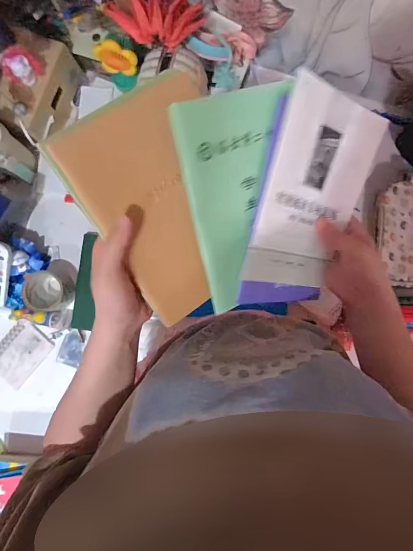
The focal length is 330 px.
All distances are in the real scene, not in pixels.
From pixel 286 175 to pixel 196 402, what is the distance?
0.237 m

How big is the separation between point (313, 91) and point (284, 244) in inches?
6.06

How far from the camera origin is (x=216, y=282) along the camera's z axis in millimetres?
349

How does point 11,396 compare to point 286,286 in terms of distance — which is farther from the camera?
point 11,396

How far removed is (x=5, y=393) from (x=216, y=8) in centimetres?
90.7

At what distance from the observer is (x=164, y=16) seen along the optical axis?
534mm

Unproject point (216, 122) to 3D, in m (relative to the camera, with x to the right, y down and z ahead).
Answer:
(0.009, -0.138, 0.297)

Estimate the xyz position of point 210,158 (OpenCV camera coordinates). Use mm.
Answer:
(3, -109, 308)

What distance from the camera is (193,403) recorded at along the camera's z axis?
0.910ft

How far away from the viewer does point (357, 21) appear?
55.1 centimetres

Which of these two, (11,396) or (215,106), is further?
(11,396)

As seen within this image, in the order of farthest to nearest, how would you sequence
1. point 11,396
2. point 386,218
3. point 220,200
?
1. point 11,396
2. point 386,218
3. point 220,200

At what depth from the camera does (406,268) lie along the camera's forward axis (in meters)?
0.639

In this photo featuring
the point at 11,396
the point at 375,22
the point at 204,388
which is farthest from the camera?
the point at 11,396

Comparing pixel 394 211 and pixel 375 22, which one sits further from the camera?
pixel 394 211

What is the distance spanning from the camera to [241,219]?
0.345m

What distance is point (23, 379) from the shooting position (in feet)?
2.393

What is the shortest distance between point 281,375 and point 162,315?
0.133 meters

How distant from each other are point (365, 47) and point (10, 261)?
2.607 ft

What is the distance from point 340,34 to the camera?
585 millimetres

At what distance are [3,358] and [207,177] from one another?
0.671m

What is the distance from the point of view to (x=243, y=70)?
705mm

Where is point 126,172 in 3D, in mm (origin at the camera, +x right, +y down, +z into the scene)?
(-72, -93, 301)
